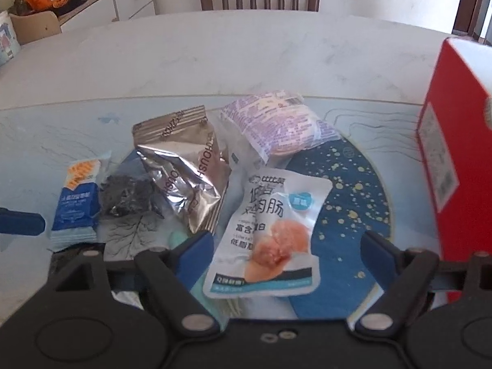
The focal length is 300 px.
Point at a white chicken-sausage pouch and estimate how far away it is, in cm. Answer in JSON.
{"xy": [262, 256], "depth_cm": 19.0}
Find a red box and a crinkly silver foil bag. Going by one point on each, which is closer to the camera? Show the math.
Red box: pixel (488, 99), depth: about 15.8 cm
Crinkly silver foil bag: pixel (176, 146), depth: about 20.0 cm
Compare the depths: 15.8 < 20.0
Closer: red box
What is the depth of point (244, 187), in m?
0.24
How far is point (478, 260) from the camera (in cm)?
7.7
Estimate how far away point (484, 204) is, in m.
0.15
